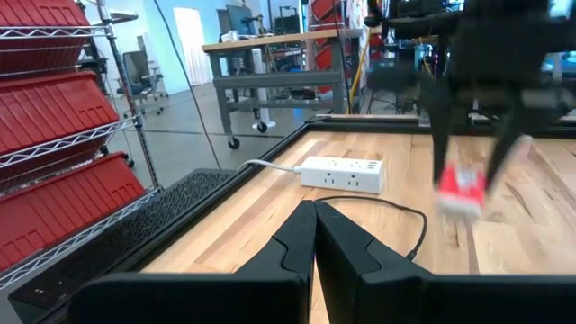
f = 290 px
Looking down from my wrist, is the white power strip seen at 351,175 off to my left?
No
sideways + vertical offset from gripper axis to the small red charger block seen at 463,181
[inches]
Right by 5.0in / down by 1.4in
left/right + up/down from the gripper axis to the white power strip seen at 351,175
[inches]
Right by 3.3in / down by 4.6in
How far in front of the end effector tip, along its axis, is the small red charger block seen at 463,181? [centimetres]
11.8cm
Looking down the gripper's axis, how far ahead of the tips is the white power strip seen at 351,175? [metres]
0.331m
